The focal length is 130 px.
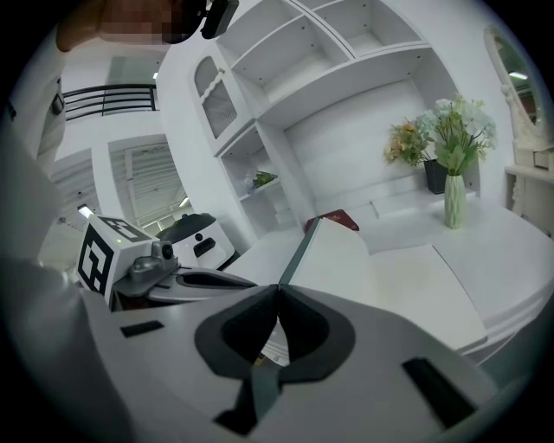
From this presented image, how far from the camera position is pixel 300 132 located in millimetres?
592

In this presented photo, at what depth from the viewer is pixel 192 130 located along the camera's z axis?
928mm

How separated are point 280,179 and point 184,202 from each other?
15.323 ft

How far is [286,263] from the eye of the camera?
402mm

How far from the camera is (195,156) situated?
1039 mm

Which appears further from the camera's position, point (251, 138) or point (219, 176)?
point (219, 176)

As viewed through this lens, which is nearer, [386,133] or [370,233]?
[370,233]

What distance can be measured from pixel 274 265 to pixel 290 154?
0.51m

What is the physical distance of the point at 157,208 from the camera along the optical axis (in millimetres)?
3294

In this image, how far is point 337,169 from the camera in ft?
1.92

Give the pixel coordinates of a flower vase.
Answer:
(455, 186)

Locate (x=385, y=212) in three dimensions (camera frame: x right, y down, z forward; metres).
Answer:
(0.372, -0.031, 0.384)

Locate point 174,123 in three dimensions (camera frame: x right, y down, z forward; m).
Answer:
(-1.202, -1.119, 1.033)

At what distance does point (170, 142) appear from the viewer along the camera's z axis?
3.958 feet

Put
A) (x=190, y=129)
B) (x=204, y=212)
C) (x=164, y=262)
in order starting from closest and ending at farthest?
(x=164, y=262) < (x=190, y=129) < (x=204, y=212)

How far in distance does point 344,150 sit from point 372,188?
0.733 ft

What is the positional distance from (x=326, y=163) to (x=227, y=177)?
1.657 feet

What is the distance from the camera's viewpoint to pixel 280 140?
54.6 centimetres
